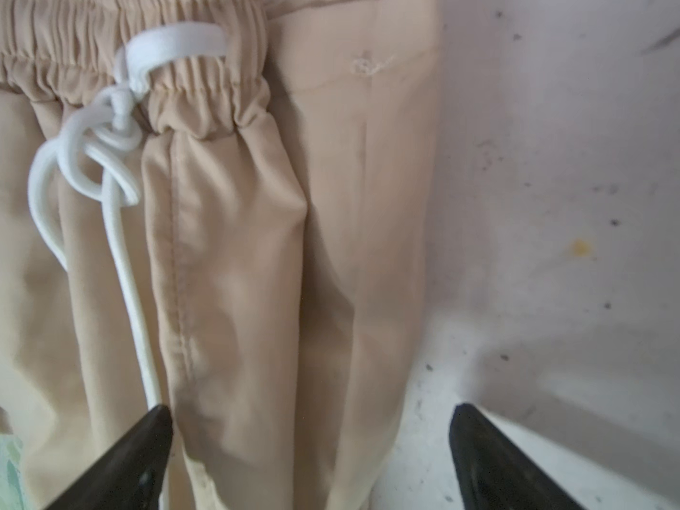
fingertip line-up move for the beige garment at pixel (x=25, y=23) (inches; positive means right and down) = [-3.4, -3.9]
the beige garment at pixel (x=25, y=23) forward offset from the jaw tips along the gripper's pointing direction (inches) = 2.3
